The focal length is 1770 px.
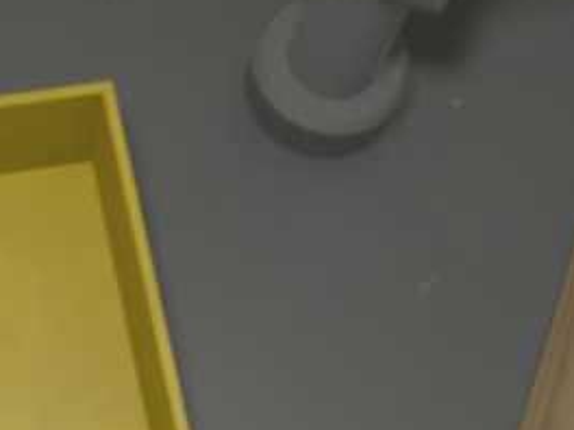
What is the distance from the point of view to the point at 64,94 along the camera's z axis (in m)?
0.778

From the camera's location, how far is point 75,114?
31.30 inches

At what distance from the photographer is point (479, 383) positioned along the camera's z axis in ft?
2.753

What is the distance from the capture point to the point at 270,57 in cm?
84.9

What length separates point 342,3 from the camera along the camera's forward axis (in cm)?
77.3

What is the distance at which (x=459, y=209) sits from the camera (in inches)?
34.40
